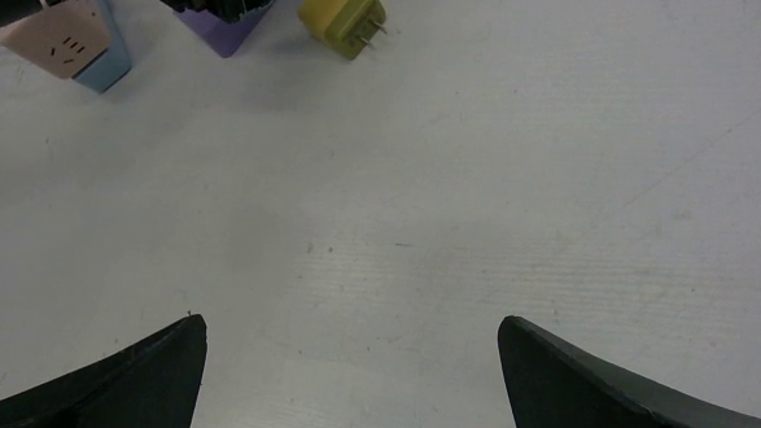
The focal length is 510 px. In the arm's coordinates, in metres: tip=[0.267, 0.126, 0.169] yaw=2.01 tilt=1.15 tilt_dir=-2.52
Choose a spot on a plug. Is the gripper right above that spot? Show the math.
Plug: at (342, 13)
Where the gripper would land: (456, 360)
Offset right in the picture ≈ -0.055 m
Offset up in the picture ≈ 0.218 m
Picture right, in the arm's axes = (cos(yaw), sin(yaw)) = (cos(2.01), sin(2.01)) = (-0.425, 0.905)
Picture up, in the arm's axes = (-sin(yaw), cos(yaw)) = (-0.905, -0.425)
Move = offset right × picture right + offset up × picture up = -0.055 × (-0.425, 0.905) + 0.218 × (-0.905, -0.425) = (-0.174, -0.142) m
Goal = tip + move = (0.267, 0.126) + (-0.174, -0.142) = (0.093, -0.016) m
Distance to move = √((-0.174)² + (-0.142)²) = 0.225 m
Lined up (within 0.02 m)? 0.225 ≥ 0.02, so no
